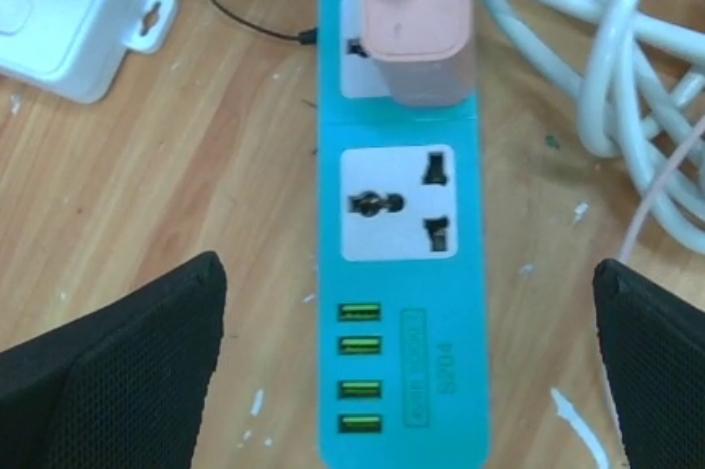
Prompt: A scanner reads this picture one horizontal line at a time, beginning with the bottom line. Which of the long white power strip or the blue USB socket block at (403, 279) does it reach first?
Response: the blue USB socket block

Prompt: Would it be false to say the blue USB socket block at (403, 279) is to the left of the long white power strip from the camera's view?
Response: yes

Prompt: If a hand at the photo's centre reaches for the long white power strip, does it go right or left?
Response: left

